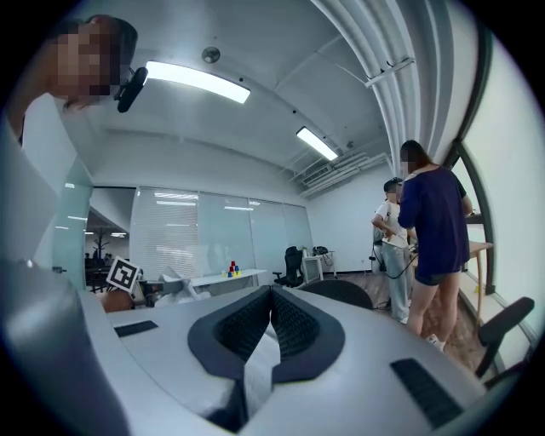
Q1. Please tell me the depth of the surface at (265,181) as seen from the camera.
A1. 344 centimetres.

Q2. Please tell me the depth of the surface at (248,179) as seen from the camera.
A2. 311 centimetres.

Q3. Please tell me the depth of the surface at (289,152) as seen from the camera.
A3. 310 centimetres.

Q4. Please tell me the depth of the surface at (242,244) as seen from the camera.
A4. 261 centimetres.

